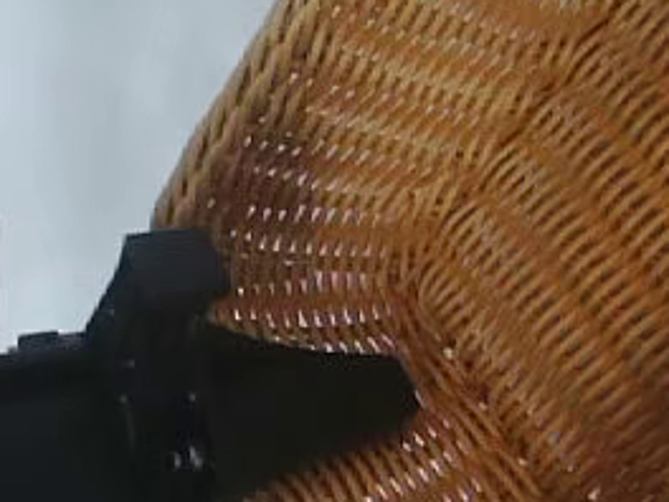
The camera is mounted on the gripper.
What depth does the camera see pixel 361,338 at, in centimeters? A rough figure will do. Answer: 39 cm.
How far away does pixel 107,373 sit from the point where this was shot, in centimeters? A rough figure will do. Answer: 32 cm.
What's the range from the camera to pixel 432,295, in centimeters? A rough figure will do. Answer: 40 cm.
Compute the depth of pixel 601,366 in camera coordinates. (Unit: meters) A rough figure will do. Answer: 0.36 m.
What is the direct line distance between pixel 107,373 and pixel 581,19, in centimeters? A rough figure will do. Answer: 16 cm.
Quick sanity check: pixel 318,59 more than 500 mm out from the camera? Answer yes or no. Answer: No.
